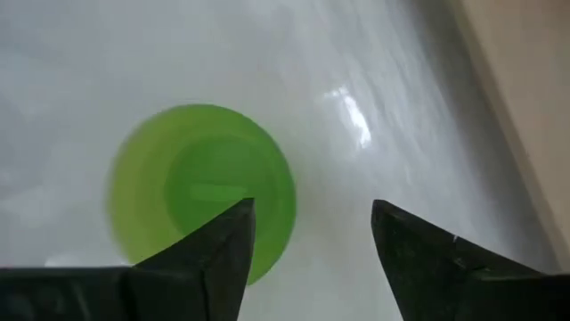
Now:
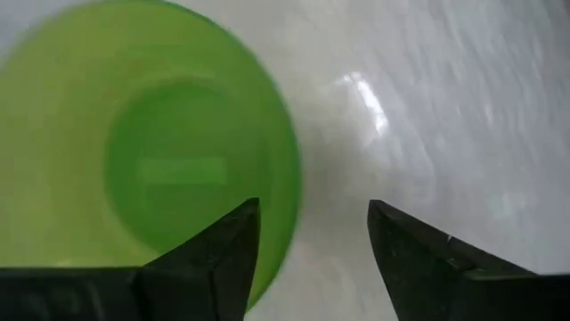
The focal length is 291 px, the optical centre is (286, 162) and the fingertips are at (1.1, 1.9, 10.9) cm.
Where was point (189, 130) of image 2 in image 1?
[221, 167]
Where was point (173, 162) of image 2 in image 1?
[210, 188]
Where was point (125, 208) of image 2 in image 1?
[178, 217]
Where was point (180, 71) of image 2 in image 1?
[212, 131]
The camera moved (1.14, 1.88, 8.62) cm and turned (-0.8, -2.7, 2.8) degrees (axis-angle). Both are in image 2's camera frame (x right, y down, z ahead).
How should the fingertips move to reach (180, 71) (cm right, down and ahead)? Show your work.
In image 1: (212, 131)
Lens distortion: small
Without the rotation = (212, 131) rotated by (0.8, 2.7, -2.8) degrees = (225, 131)
Shift in y = 131 - 71 = 60 px
Pixels from centre = 131 - 162 = -31 px
Depth = (focal length * move down - pixels from centre * move ahead) / shift = (291 * 1.88 - (-31) * 8.62) / 60 = (547.08 - (-267.22)) / 60 = 814.3 / 60 = 13.6 cm
Right of the camera = (x - centre x) * depth / focal length = (180 - 286) * 13.6 / 291 = -5.0 cm
Down from the camera = (y - centre y) * depth / focal length = (71 - 162) * 13.6 / 291 = -4.3 cm
Offset = (right, down, depth) - fingertips = (-5.0, -4.3, 13.6) - (1.1, 1.9, 10.9) = (-6.1, -6.2, 2.7) cm
Between the fingers? no
